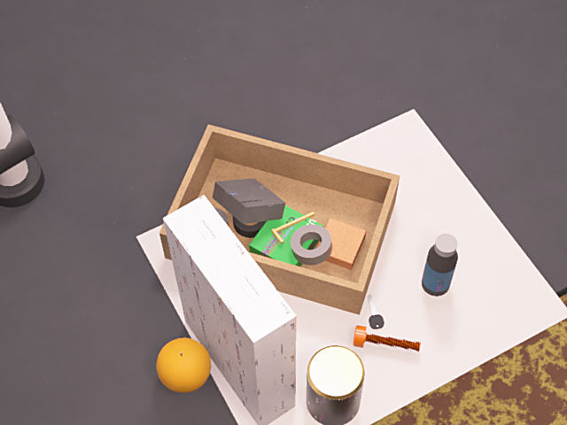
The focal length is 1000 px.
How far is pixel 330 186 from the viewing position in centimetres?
153.1

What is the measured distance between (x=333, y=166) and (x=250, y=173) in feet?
0.479

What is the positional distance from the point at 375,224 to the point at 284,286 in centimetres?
17.9

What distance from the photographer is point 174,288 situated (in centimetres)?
145.6

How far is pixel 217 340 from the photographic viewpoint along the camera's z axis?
4.204 ft

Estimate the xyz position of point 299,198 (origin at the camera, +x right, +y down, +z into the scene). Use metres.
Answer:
(0.025, -0.021, 1.530)

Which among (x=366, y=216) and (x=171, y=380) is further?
(x=366, y=216)

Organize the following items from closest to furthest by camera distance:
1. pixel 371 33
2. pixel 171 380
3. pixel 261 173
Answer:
pixel 171 380, pixel 261 173, pixel 371 33

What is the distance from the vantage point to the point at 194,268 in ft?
3.843

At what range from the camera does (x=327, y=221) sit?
59.38 inches

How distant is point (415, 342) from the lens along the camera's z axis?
138.8 centimetres

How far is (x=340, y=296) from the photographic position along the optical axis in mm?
1400

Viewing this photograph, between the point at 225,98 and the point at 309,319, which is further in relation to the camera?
the point at 225,98

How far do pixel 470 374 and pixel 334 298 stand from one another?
0.919m

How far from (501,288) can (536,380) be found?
33.43 inches

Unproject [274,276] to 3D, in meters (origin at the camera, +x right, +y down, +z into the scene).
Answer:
(-0.013, 0.091, 1.415)

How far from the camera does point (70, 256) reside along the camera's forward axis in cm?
148.7
